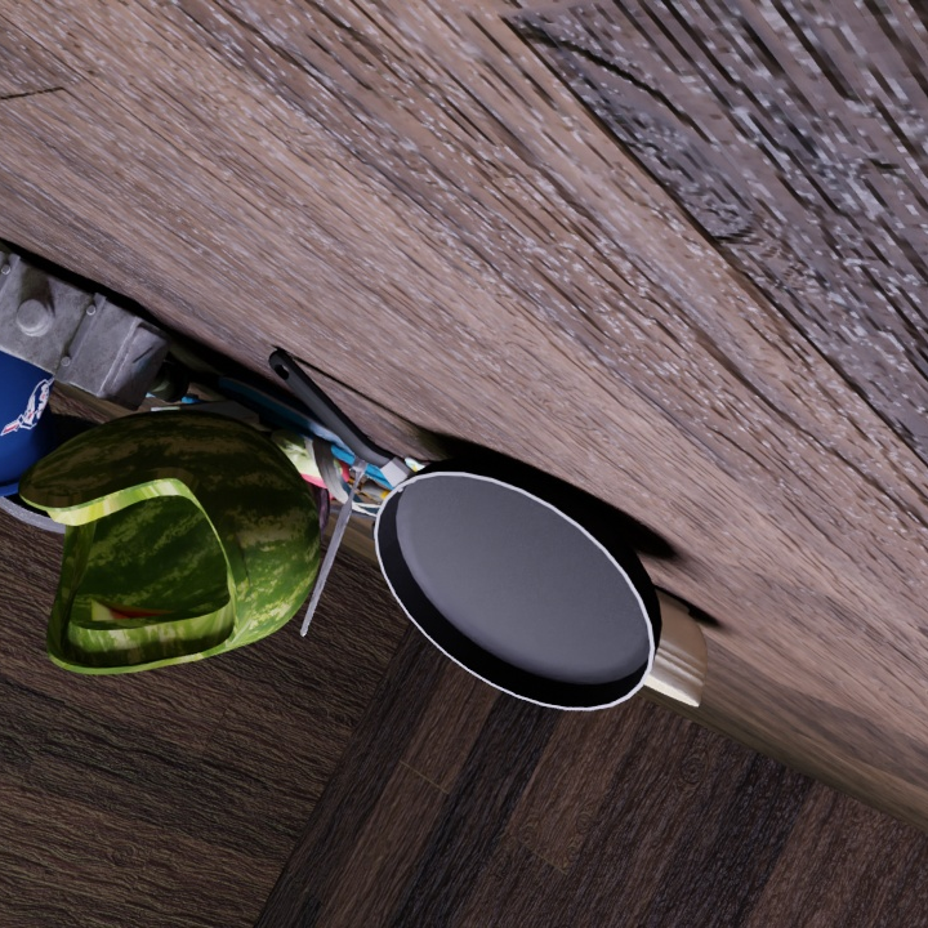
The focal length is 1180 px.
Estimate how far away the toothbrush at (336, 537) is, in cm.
101.4
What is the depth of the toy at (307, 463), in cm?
120.7
